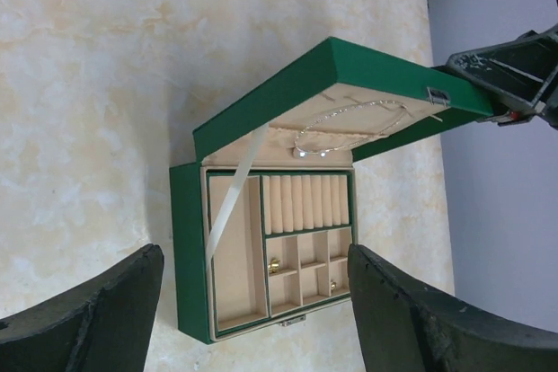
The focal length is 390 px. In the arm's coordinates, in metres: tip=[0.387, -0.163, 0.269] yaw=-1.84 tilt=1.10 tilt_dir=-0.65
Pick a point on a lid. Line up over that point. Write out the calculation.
Lid: at (399, 96)
Spot straight below the gripper: (89, 246)
Error right in the image ≈ 0.155 m
Error up in the image ≈ 0.108 m
Image right, in the arm's axes = (cos(yaw), sin(yaw)) = (cos(-1.84), sin(-1.84)) = (-0.266, -0.964)
Image up, in the arm's axes = (-sin(yaw), cos(yaw)) = (0.964, -0.266)
Move = error right × image right + error up × image up = 0.155 × (-0.266, -0.964) + 0.108 × (0.964, -0.266) = (0.063, -0.178) m
New position = tip + move = (0.387, -0.163) + (0.063, -0.178) = (0.450, -0.341) m
Length of the move = √(0.063² + (-0.178)²) = 0.189 m
Lined up already (within 0.02 m)? 0.189 ≥ 0.02, so no
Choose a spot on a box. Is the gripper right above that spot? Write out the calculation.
Box: at (354, 102)
Spot straight below the gripper: (89, 246)
Error right in the image ≈ 0.138 m
Error up in the image ≈ 0.108 m
Image right, in the arm's axes = (cos(yaw), sin(yaw)) = (cos(-1.84), sin(-1.84)) = (-0.266, -0.964)
Image up, in the arm's axes = (-sin(yaw), cos(yaw)) = (0.964, -0.266)
Move = error right × image right + error up × image up = 0.138 × (-0.266, -0.964) + 0.108 × (0.964, -0.266) = (0.067, -0.162) m
New position = tip + move = (0.387, -0.163) + (0.067, -0.162) = (0.454, -0.325) m
Length of the move = √(0.067² + (-0.162)²) = 0.175 m
Lined up (within 0.02 m)? 0.175 ≥ 0.02, so no
